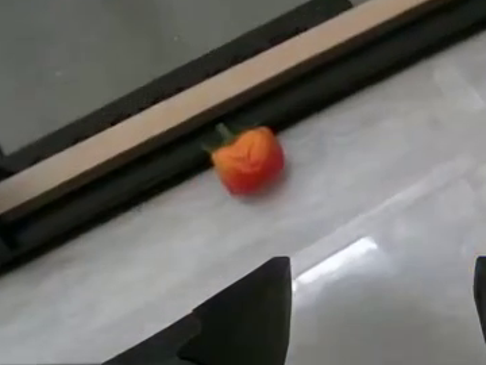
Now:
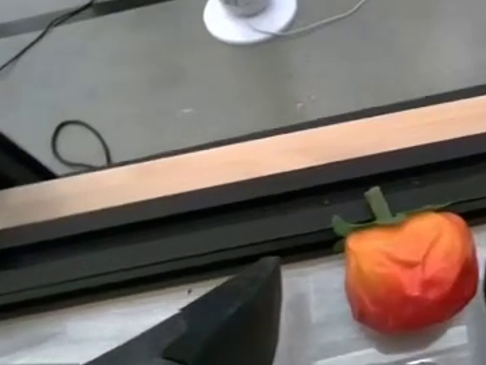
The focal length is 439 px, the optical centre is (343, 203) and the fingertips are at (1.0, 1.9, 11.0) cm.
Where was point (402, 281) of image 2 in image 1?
[241, 167]
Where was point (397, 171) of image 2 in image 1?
[238, 107]
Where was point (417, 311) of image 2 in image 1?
[252, 179]
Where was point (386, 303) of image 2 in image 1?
[237, 180]
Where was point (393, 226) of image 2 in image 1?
[230, 143]
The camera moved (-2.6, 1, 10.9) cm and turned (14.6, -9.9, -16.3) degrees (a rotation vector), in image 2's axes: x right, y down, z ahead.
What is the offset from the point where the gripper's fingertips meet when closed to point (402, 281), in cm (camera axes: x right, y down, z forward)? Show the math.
Match in image 1: (241, 167)
Lens distortion: small
With the camera's turn undone = (241, 167) rotated by (-14.6, 9.9, 16.3) degrees = (316, 262)
Parallax in x = 316 − 402 = -86 px
Pixels from centre = 316 − 343 = -27 px
Depth = (focal length × move right − pixels from centre × move ahead) ÷ parallax = (439 × (-2.6) − (-27) × 10.9) ÷ (-86) = (-1141.4 − (-294.3)) ÷ (-86) = -847.1 ÷ (-86) = 9.8 cm
Right of the camera = (x − centre x) × depth ÷ focal length = (402 − 343) × 9.8 ÷ 439 = 1.3 cm
Down from the camera = (y − centre y) × depth ÷ focal length = (281 − 203) × 9.8 ÷ 439 = 1.7 cm
From the fingertips = (right, down, depth) − fingertips = (1.3, 1.7, 9.8) − (1.0, 1.9, 11.0) = (0.3, -0.2, -1.2) cm
If I closed now, would that point be between the fingertips? yes
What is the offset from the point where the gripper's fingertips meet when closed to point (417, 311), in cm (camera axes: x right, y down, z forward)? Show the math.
Match in image 1: (252, 179)
Lens distortion: small
With the camera's turn undone = (252, 179) rotated by (-14.6, 9.9, 16.3) degrees = (322, 276)
Parallax in x = 322 − 417 = -95 px
Pixels from centre = 322 − 343 = -21 px
Depth = (focal length × move right − pixels from centre × move ahead) ÷ parallax = (439 × (-2.6) − (-21) × 10.9) ÷ (-95) = (-1141.4 − (-228.9)) ÷ (-95) = -912.5 ÷ (-95) = 9.6 cm
Right of the camera = (x − centre x) × depth ÷ focal length = (417 − 343) × 9.6 ÷ 439 = 1.6 cm
Down from the camera = (y − centre y) × depth ÷ focal length = (311 − 203) × 9.6 ÷ 439 = 2.4 cm
From the fingertips = (right, down, depth) − fingertips = (1.6, 2.4, 9.6) − (1.0, 1.9, 11.0) = (0.6, 0.5, -1.4) cm
If I closed now, would that point be between the fingertips? yes
